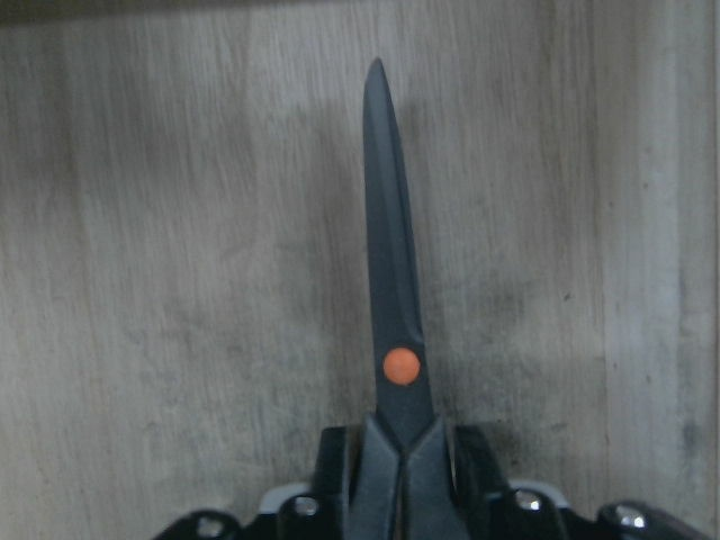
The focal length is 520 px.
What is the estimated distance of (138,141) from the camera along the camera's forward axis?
0.488 ft

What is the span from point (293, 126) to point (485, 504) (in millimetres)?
110

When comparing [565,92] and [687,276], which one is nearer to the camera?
[687,276]

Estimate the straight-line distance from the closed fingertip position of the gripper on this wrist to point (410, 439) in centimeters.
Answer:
3.1

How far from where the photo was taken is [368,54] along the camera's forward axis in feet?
0.485

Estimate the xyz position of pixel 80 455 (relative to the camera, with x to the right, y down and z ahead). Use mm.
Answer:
(-86, 56, 160)

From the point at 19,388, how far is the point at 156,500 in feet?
0.176

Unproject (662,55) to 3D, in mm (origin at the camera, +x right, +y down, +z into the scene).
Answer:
(78, -56, 135)

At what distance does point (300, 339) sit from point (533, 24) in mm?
113

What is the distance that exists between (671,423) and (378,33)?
12.9 cm

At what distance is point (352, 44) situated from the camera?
14.7cm

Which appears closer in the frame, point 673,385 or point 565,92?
point 673,385

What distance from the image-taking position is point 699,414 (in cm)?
12.6

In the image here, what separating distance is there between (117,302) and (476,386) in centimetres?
11.1

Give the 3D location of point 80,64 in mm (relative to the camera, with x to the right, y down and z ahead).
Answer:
(-79, -58, 146)

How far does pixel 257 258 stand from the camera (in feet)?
0.505

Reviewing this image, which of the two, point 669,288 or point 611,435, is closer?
point 669,288

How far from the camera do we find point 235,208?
5.98 inches

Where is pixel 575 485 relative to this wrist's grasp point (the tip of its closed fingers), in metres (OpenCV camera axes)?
(0.056, 0.011, 0.007)

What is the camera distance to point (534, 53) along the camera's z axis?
14.9cm

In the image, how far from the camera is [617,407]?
158mm

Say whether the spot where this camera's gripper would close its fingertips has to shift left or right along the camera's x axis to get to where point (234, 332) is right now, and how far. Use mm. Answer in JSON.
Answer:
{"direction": "left", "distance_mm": 50}

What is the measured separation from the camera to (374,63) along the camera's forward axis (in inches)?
5.38
